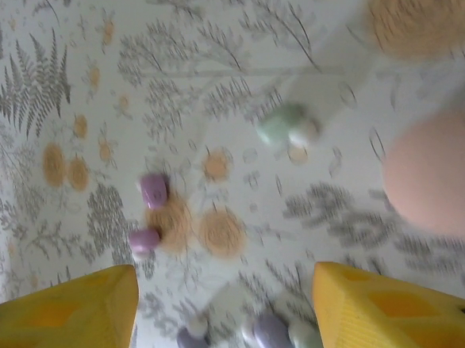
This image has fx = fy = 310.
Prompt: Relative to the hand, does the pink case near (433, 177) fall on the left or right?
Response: right

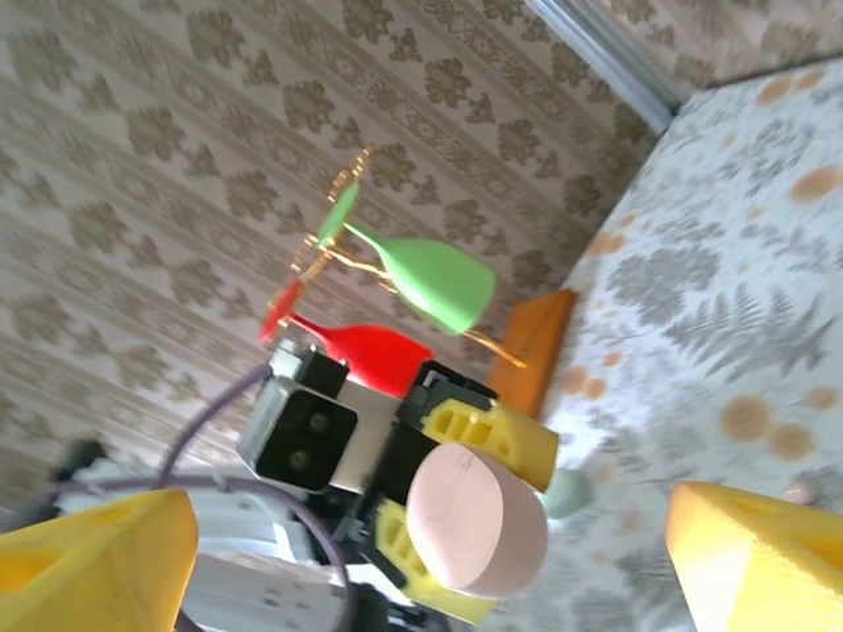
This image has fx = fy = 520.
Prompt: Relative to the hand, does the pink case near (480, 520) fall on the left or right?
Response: right

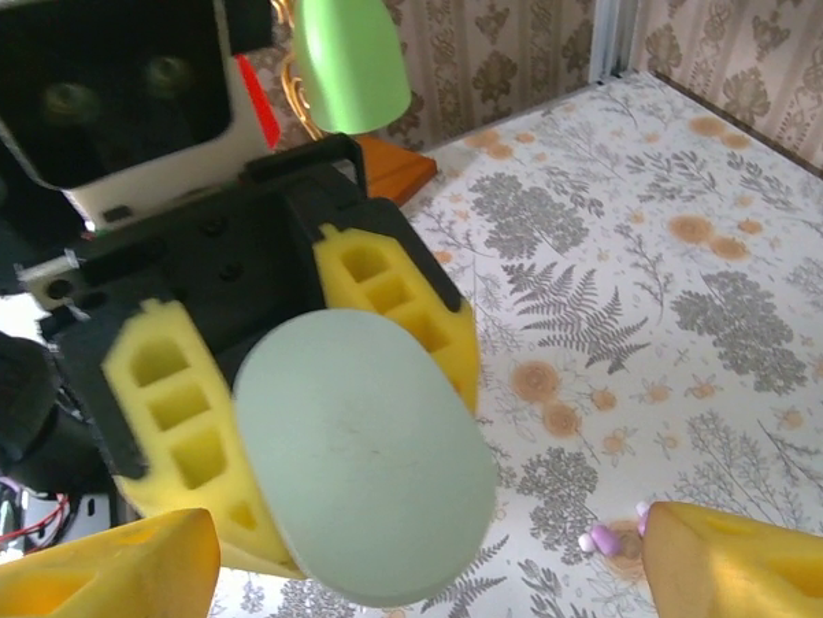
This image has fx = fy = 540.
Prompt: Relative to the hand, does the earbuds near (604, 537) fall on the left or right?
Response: right

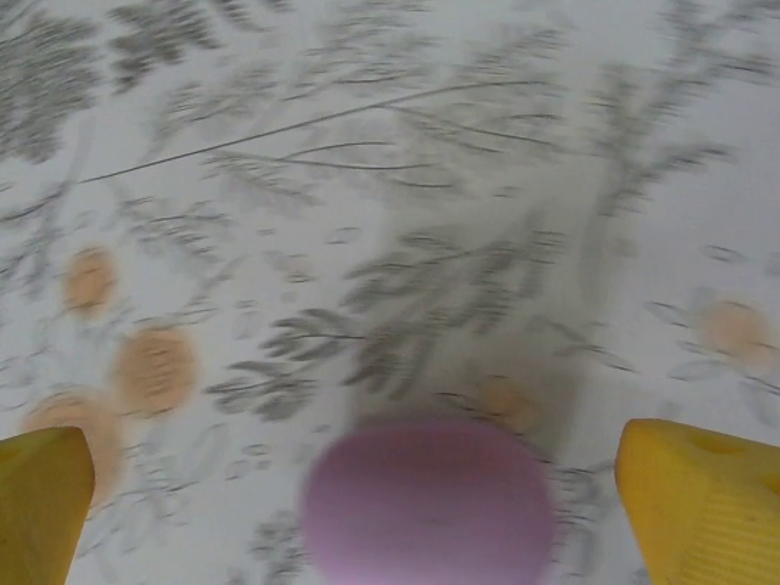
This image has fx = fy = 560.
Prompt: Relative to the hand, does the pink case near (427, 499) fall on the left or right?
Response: right

